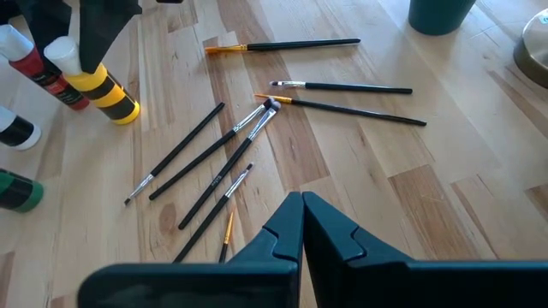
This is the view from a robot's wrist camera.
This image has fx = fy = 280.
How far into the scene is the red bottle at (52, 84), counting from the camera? 300 millimeters
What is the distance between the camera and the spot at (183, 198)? 260 millimeters
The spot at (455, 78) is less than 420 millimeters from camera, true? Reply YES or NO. YES
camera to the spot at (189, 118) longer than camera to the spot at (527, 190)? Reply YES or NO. YES
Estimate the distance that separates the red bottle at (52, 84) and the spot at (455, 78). 422 millimeters
